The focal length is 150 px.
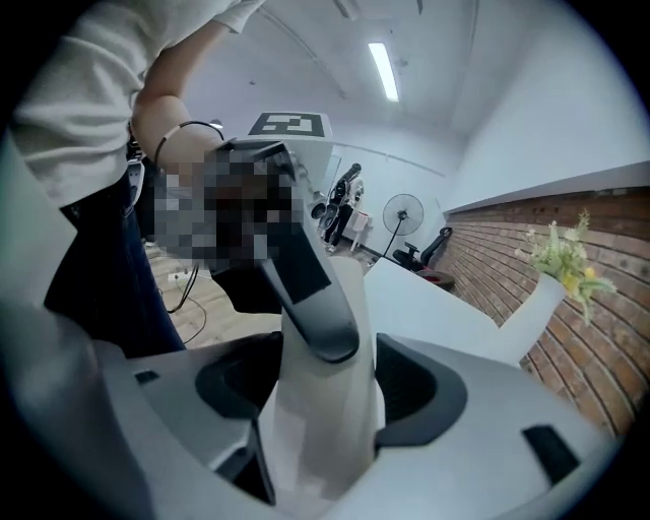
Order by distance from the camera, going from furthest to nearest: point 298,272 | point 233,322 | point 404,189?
point 404,189 > point 233,322 > point 298,272

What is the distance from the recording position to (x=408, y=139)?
8.057 ft

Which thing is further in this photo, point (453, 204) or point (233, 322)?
point (453, 204)

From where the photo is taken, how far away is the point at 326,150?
0.360 ft

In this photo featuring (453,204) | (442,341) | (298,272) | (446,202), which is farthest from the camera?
(446,202)

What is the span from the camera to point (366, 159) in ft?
9.836

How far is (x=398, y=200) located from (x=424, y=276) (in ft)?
5.894

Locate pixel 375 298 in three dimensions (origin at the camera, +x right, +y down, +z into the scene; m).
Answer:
(0.111, 0.091, 0.343)

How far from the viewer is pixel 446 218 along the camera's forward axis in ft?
7.967

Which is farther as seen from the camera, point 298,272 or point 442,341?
point 442,341

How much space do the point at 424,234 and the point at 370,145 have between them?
2235mm

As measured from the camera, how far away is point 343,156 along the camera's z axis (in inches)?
126.89

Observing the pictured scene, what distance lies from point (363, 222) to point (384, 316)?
8.883ft

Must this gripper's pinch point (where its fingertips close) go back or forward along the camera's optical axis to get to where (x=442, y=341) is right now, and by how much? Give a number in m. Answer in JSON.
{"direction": "forward", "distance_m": 0.156}

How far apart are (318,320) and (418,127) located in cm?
395.9

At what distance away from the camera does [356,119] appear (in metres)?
2.820

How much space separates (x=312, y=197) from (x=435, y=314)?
43.8cm

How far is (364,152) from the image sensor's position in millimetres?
2975

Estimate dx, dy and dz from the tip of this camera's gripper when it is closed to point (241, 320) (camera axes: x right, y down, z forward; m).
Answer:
(-0.609, 0.385, 0.861)

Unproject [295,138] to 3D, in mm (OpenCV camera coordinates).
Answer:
(-25, -93, 99)

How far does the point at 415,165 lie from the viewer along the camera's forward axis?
8.305ft

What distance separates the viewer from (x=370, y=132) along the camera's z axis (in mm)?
2786

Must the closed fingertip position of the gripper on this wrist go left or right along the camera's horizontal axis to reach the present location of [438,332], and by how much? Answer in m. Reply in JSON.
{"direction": "right", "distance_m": 0.263}

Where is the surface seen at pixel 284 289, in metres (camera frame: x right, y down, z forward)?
(-0.026, 0.019, 0.092)

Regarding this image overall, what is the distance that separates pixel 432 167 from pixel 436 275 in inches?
92.08

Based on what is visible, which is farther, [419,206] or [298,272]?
[419,206]

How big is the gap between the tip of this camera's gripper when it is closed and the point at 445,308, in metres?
0.510
